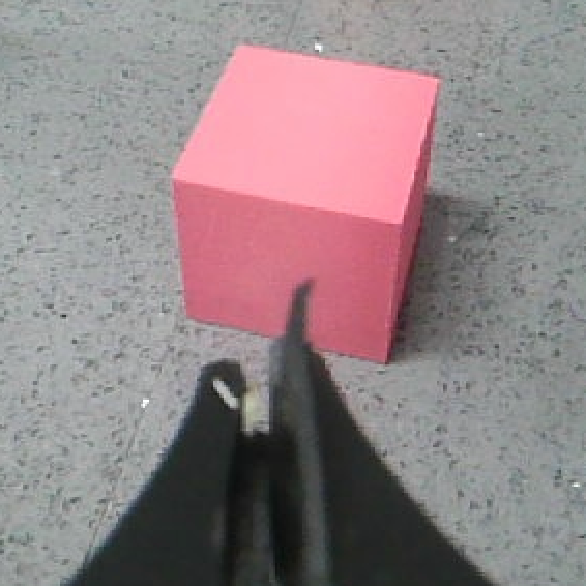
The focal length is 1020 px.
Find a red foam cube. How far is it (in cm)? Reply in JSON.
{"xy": [301, 172], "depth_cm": 26.6}
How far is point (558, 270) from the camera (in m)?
0.317
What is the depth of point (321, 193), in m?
0.261
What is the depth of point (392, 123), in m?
0.280
